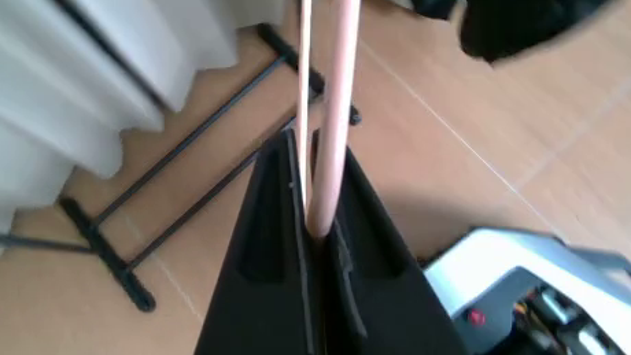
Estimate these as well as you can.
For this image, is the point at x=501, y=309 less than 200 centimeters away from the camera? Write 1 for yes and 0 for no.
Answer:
1
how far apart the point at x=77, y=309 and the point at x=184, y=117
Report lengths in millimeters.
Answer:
~600 millimeters
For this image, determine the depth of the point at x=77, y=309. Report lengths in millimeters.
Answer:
~1146 millimeters
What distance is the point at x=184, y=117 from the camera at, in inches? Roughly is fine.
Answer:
~49 inches
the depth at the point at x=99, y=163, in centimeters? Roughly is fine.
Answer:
~110 centimeters
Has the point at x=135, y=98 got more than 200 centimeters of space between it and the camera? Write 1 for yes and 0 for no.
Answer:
0
